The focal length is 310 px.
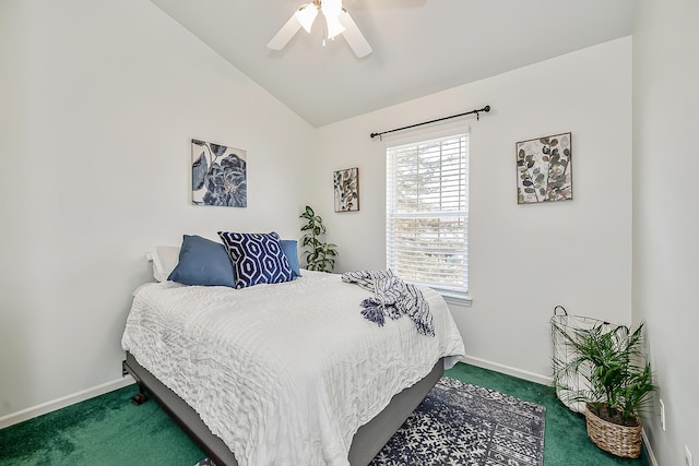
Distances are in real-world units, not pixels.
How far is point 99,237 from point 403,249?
2.66m

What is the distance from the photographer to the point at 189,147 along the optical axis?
287cm

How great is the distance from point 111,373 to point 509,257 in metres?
3.36

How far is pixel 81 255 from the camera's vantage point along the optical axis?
228 centimetres

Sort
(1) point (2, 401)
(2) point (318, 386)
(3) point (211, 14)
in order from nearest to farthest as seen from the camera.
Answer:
(2) point (318, 386)
(1) point (2, 401)
(3) point (211, 14)

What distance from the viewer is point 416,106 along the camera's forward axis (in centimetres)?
311

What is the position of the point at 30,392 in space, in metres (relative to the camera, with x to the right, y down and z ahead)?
(-2.15, 1.07, 2.07)

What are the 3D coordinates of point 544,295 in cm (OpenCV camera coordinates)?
(155, 49, 244)

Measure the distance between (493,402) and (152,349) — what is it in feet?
7.68

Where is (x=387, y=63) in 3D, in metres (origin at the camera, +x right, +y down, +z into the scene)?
(0.34, -1.52, 2.76)

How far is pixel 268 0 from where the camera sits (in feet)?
7.93

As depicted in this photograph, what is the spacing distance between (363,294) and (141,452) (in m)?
1.53

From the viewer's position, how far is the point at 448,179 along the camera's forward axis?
2.94 meters

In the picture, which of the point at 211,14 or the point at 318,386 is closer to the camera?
the point at 318,386

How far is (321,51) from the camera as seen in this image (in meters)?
2.84

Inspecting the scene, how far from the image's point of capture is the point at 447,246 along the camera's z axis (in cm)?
297

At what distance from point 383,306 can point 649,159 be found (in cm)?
168

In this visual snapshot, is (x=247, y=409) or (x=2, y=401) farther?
(x=2, y=401)

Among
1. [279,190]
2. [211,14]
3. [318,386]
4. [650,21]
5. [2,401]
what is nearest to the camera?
[318,386]

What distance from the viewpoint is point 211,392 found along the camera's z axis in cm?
142

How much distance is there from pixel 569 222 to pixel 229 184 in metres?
3.03

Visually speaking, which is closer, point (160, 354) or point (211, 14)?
point (160, 354)

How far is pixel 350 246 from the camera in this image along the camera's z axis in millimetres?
3742
